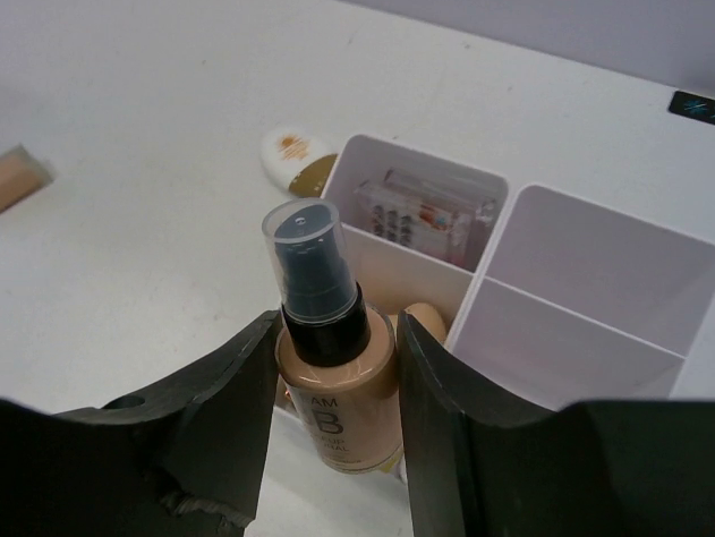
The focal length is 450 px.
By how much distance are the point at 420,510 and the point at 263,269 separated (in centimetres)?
29.3

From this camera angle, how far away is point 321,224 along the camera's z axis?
4.01 inches

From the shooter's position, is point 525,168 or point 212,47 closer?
point 525,168

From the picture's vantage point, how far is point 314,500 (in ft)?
0.91

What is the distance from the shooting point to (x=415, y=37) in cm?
50.5

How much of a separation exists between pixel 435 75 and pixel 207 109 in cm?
24.7

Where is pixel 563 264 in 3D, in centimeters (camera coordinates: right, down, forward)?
(11.4, -0.2, 24.4)

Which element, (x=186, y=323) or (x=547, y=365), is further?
(x=186, y=323)

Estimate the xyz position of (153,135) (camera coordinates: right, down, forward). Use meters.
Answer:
(-0.216, -0.141, 0.469)

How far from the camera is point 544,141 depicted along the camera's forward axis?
1.344 ft

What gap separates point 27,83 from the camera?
542 mm

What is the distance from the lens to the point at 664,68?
42.3cm

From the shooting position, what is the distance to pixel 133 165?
0.45 metres

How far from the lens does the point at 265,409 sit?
4.87 inches

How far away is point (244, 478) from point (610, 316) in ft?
0.74

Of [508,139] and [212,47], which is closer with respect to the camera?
[508,139]

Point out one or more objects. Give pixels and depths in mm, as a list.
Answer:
- beige pump bottle (335, 388): 114 mm

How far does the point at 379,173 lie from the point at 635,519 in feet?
0.78
